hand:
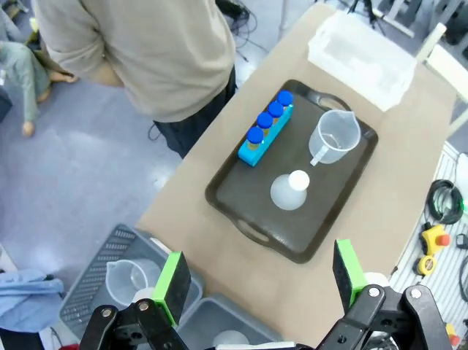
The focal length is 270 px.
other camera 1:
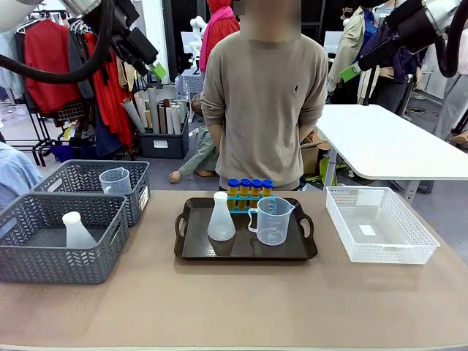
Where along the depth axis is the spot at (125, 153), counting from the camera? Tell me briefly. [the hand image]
The spot at (125, 153) sits about 165 cm away.
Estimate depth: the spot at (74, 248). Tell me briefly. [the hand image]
Its depth is about 151 cm.
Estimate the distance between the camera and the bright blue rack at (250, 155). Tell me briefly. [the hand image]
Depth: 58 cm.
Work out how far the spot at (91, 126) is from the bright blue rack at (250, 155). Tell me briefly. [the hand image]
The distance is about 159 cm.
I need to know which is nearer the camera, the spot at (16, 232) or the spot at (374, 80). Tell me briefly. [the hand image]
The spot at (374, 80), I think.
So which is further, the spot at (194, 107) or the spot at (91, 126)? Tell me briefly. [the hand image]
The spot at (91, 126), by depth.
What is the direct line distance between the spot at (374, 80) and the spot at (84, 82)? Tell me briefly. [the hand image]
roughly 204 cm
